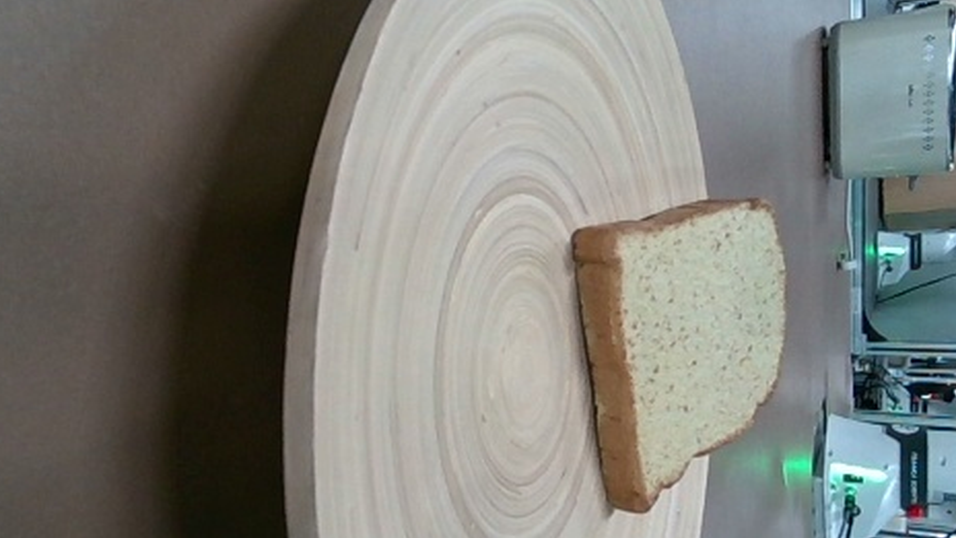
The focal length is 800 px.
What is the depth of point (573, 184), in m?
0.301
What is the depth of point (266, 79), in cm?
18.2
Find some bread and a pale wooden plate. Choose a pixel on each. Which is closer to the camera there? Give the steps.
Bread: at (683, 289), depth: about 33.0 cm
Pale wooden plate: at (511, 110), depth: about 25.0 cm
Depths: 25.0 < 33.0
Closer to the camera: pale wooden plate
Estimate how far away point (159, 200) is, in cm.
15.5
